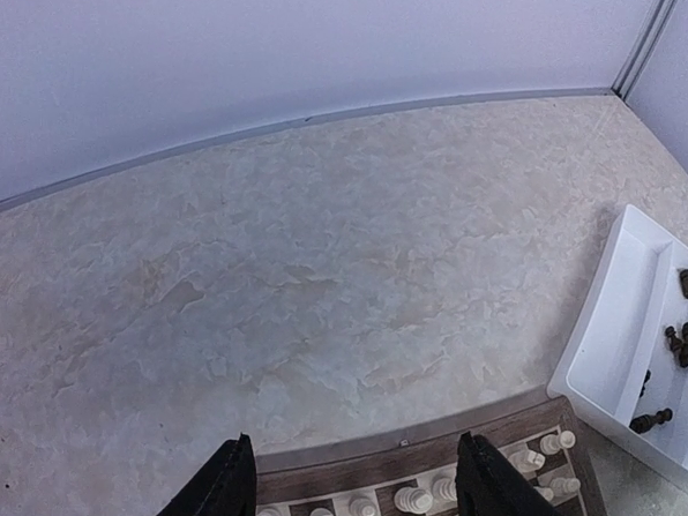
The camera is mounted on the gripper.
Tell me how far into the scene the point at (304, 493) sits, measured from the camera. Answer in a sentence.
The distance from the camera to the point at (304, 493) is 25.1 cm.

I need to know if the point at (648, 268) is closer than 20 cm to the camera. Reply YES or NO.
NO

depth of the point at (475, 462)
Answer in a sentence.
From the lens, the point at (475, 462) is about 7.9 cm away.

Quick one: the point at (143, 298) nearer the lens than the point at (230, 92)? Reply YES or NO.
YES

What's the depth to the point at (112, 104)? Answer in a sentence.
Seen from the camera, the point at (112, 104) lies at a depth of 39.5 cm.

